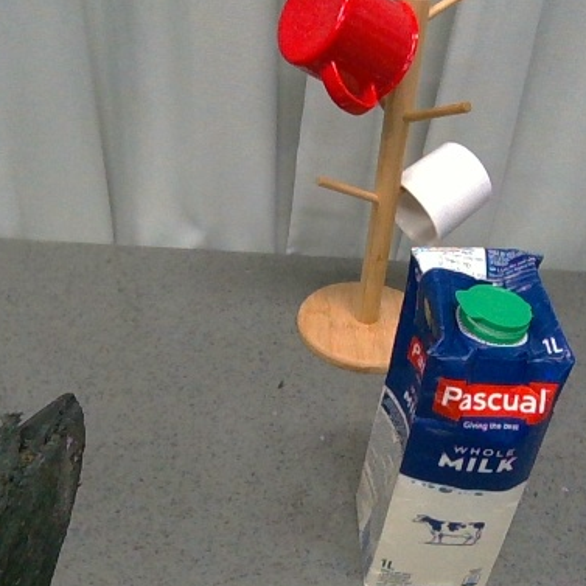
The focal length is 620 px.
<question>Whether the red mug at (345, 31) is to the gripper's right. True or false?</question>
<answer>true</answer>
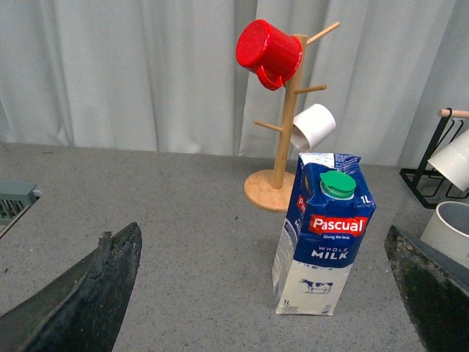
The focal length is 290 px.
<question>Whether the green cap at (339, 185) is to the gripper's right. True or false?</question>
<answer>true</answer>
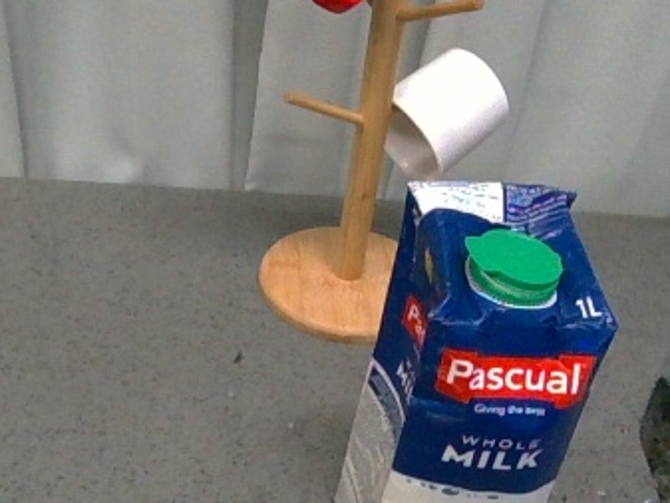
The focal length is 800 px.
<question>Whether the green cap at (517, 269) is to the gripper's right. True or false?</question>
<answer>true</answer>
